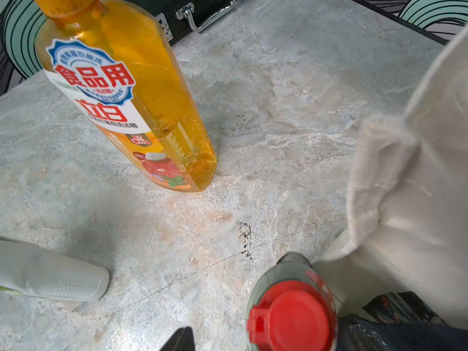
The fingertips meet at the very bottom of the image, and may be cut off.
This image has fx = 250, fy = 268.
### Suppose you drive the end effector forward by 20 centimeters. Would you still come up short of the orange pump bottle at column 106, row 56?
no

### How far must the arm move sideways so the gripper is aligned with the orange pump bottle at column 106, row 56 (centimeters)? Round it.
10 centimeters to the left

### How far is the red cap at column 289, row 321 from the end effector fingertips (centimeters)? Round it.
2 centimeters

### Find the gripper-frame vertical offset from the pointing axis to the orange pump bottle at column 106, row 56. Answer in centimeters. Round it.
9 centimeters up

